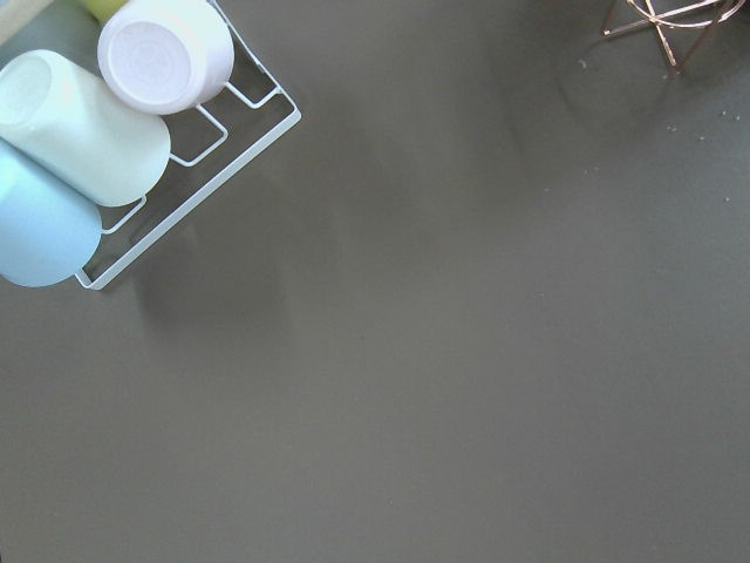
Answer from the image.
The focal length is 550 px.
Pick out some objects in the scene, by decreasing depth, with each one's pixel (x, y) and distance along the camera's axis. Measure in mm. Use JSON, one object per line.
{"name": "white wire dish rack", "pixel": [212, 142], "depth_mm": 457}
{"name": "light blue cup", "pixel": [49, 231], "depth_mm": 339}
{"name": "white cup", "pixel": [59, 113], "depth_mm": 303}
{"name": "white cup", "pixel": [158, 56], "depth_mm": 299}

